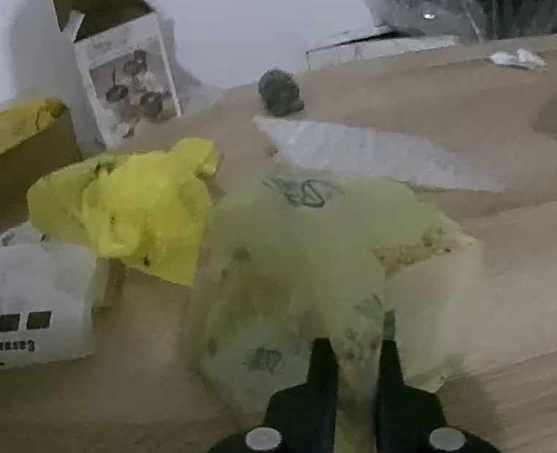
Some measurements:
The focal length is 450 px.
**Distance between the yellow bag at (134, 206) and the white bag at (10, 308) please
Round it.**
Approximately 0.09m

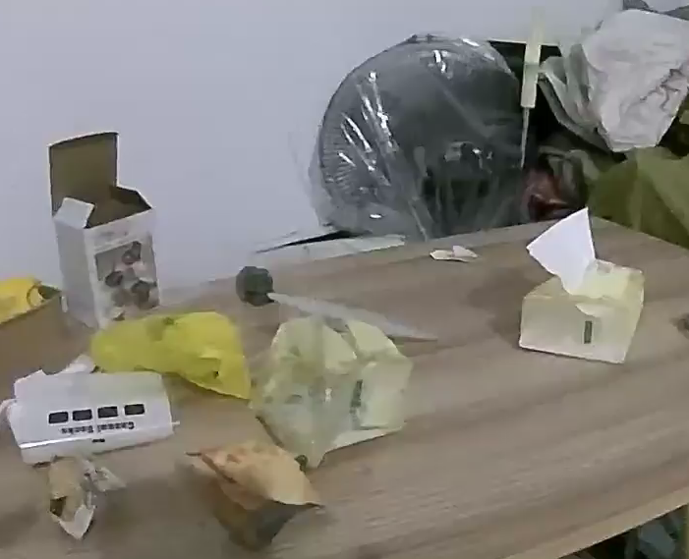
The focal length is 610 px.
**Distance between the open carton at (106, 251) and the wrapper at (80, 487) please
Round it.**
Approximately 0.36m

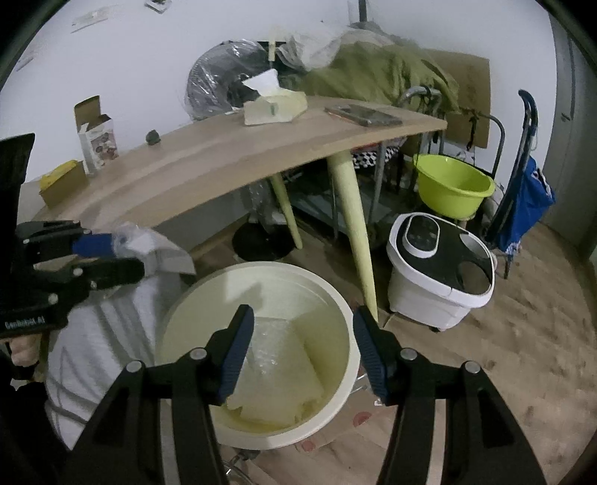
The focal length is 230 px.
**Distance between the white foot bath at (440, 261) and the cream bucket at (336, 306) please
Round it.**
Approximately 0.51m

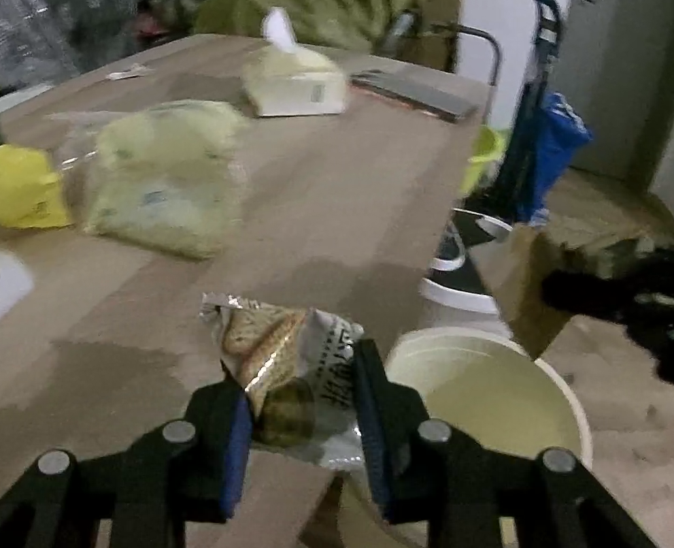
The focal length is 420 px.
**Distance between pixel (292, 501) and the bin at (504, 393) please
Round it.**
Approximately 0.33m

